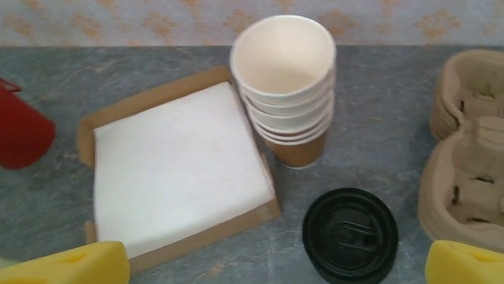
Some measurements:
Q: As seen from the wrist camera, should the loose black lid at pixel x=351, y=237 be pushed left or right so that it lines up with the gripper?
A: left
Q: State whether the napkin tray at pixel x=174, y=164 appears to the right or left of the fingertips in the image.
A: left
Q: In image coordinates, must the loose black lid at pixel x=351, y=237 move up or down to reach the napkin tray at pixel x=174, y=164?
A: up
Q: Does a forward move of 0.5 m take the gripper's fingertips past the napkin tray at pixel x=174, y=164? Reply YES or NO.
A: YES
